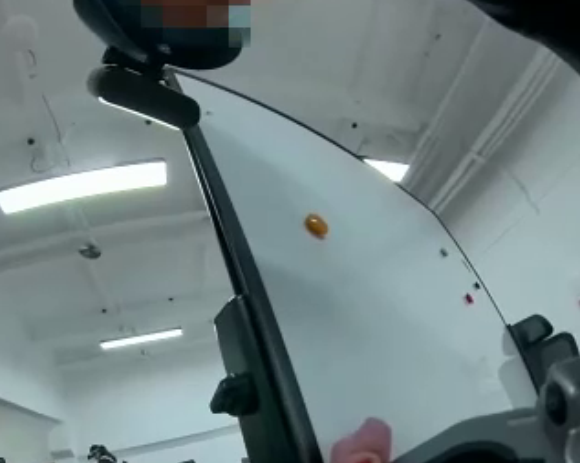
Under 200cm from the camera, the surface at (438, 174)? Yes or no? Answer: No.
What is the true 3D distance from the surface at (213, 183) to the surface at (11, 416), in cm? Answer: Roughly 654.6cm.
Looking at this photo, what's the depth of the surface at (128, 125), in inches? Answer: Roughly 93.4in.
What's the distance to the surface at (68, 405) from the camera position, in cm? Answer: Roughly 336.4cm.
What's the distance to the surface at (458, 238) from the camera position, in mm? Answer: Roughly 3743mm.
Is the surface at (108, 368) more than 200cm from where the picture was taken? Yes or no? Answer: Yes.
